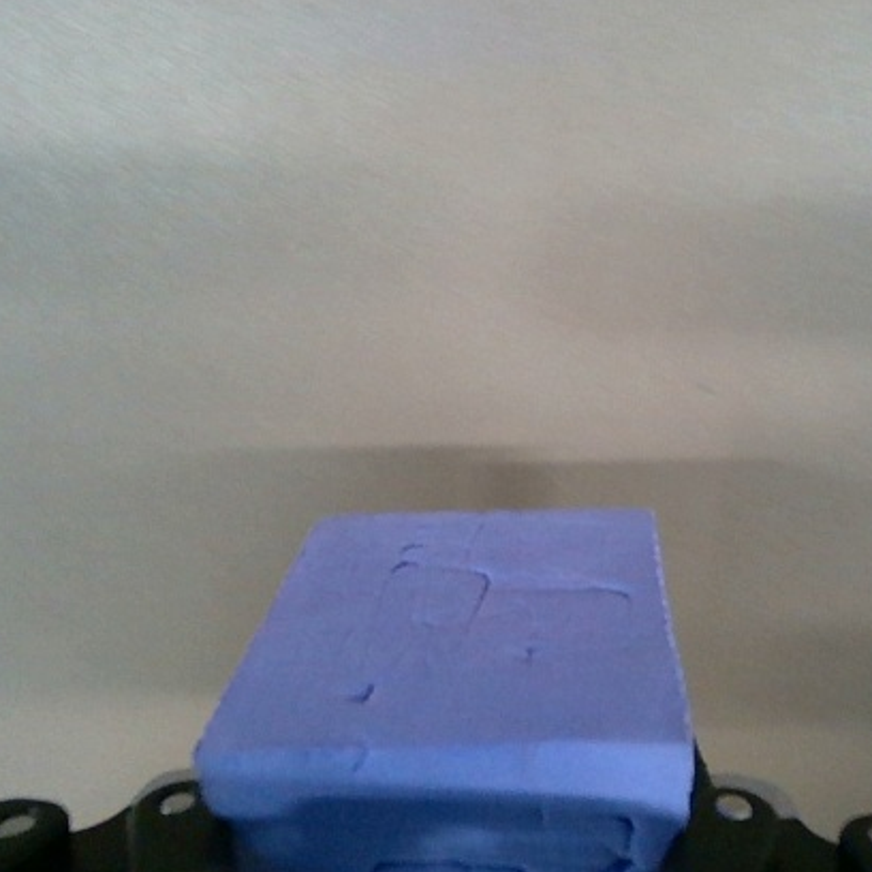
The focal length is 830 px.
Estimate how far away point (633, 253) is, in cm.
18.6
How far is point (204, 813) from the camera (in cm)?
11.0
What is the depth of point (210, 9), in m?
0.173
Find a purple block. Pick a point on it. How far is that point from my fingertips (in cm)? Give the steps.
Where the fingertips would meet: at (482, 749), depth ≈ 16.4 cm
Purple block: at (445, 749), depth ≈ 10.0 cm
Forward = object depth - fingertip depth = 10.0 - 16.4 = -6.4 cm
Right of the fingertips ≈ 0.0 cm
Down from the fingertips ≈ -2.4 cm
Distance = √(forward² + right² + down²) = √((-6.4)² + 0.0² + (-2.4)²) = 6.8 cm
